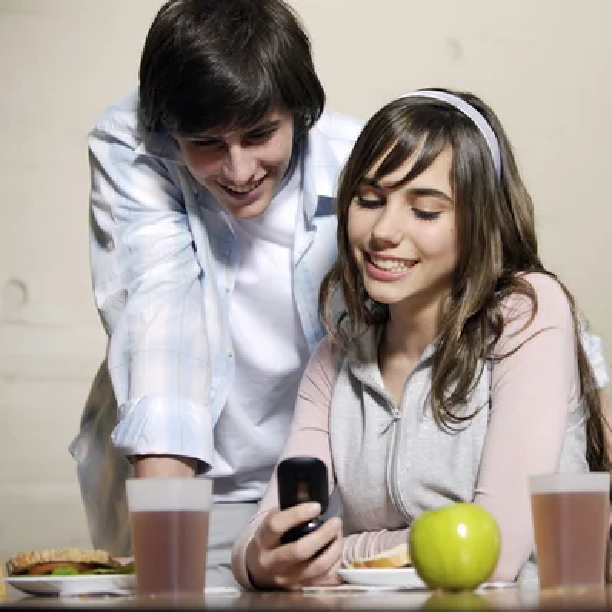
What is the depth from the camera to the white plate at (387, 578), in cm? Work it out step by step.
Opposite edges: (340, 578), (421, 578)
Actual size across the line of sight: about 7.9 cm
Size in the image = 421 - 340 = 81 px
Focal length: about 1310 px
Depth = focal length * actual size / size in the image = 1310 * 7.9 / 81 = 127.8 cm
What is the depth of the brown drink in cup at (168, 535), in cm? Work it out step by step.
Opposite edges: (168, 478), (168, 593)
Actual size across the line of sight: about 10.2 cm
Size in the image = 593 - 478 = 115 px
Depth = focal length * actual size / size in the image = 1310 * 10.2 / 115 = 116.2 cm
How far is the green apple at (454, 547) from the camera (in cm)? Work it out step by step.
Opposite edges: (408, 544), (501, 544)
Actual size across the line of sight: about 8.2 cm
Size in the image = 501 - 408 = 93 px
Depth = focal length * actual size / size in the image = 1310 * 8.2 / 93 = 115.5 cm
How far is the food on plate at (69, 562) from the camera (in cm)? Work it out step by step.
Opposite edges: (6, 562), (132, 561)
Actual size across the line of sight: about 13.8 cm
Size in the image = sqrt((132 - 6)^2 + (562 - 561)^2) = 126 px
Depth = focal length * actual size / size in the image = 1310 * 13.8 / 126 = 143.5 cm
